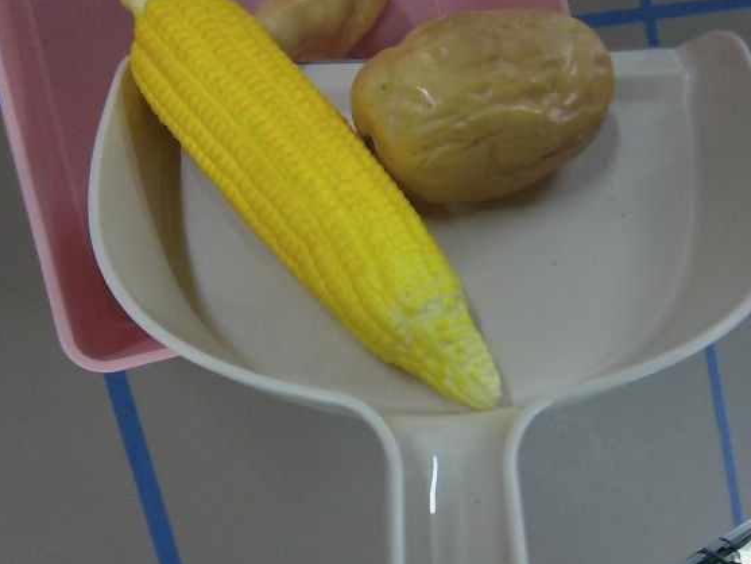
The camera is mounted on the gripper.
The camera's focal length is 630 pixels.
required jaw opening for the brown potato at pixel [487, 103]: 84 millimetres
the brown potato at pixel [487, 103] distance from viewpoint: 196 millimetres
the beige dustpan at pixel [622, 286] depth value: 207 millimetres
